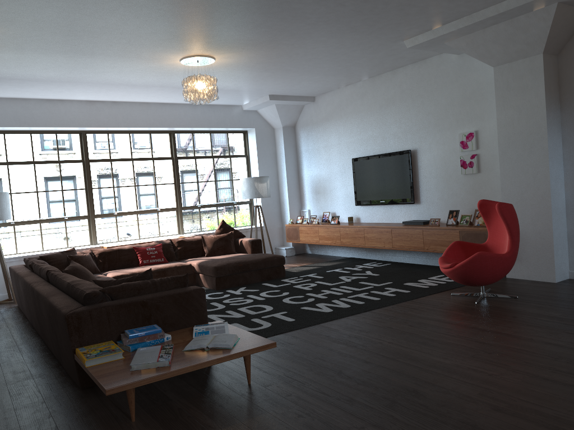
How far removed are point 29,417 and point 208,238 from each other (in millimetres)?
4954

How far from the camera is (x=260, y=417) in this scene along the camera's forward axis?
2809 mm

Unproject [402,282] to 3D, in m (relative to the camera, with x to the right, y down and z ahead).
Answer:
(1.45, 0.85, 6.24)

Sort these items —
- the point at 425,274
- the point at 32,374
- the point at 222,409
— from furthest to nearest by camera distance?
the point at 425,274
the point at 32,374
the point at 222,409

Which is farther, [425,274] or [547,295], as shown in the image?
[425,274]

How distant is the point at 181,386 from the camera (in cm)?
338

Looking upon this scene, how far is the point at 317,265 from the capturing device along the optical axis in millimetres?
8248

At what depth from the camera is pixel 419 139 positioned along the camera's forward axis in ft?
24.1

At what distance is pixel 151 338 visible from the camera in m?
3.45

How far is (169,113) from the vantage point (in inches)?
346

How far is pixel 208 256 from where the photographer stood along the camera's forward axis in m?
7.84

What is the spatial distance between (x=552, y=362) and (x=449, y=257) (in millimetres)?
2254

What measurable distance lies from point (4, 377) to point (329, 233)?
5630mm

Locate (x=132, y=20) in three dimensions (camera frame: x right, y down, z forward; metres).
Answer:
(-1.47, -1.84, 4.71)

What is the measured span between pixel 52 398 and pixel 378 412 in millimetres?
2176

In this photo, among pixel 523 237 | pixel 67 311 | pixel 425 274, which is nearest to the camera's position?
pixel 67 311

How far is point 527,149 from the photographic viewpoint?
5680mm

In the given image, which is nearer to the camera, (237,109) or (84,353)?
(84,353)

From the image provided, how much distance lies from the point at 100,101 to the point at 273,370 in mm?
6231

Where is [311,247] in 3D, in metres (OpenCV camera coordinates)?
(0.48, 0.64, 9.85)

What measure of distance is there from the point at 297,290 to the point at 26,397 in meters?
3.48

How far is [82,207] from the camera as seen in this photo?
8.30 meters
